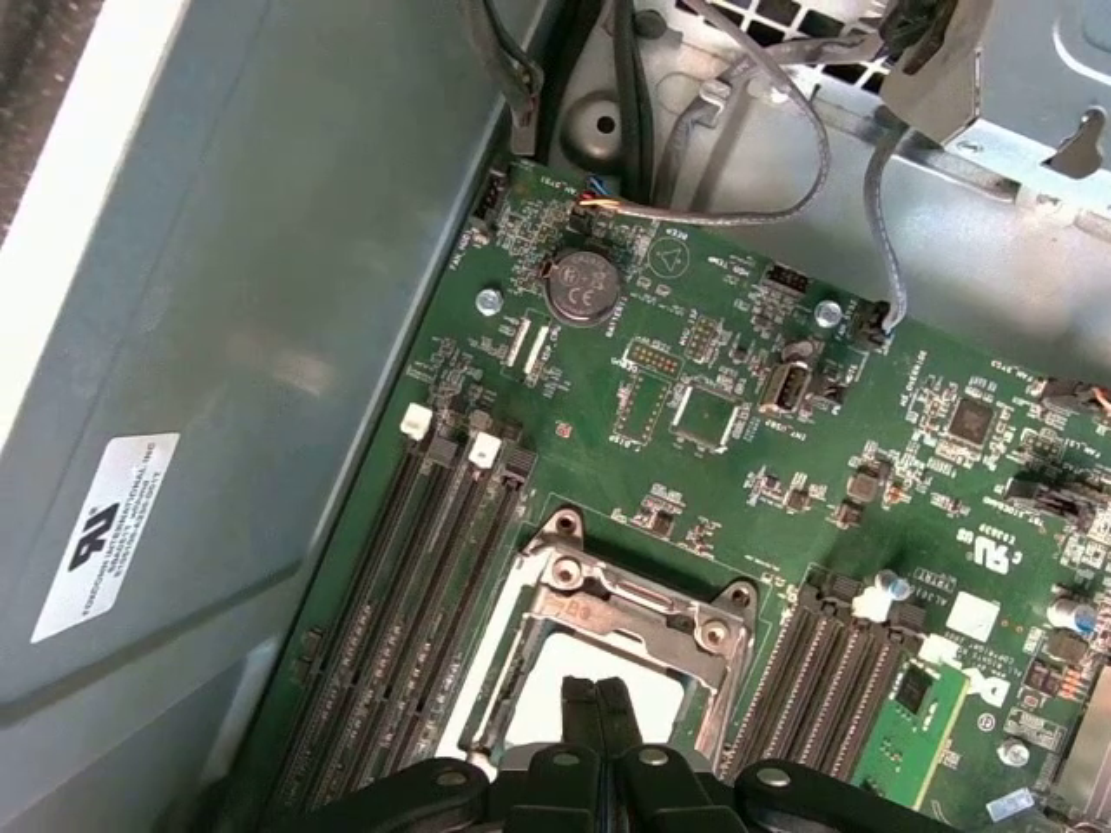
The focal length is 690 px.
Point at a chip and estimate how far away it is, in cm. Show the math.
Location: (969, 426)
Edge pixels: (964, 442), (979, 401)
Size in the image = sqrt((979 - 964)^2 + (442 - 401)^2) = 44 px
Real size ≈ 1.3 cm
Distance from the camera = focal length * real size / size in the image = 690 * 1.3 / 44 = 20.4 cm
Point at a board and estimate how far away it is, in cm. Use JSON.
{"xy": [700, 486], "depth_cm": 20.4}
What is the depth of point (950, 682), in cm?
17.4
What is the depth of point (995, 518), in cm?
20.3
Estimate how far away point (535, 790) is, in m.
0.097
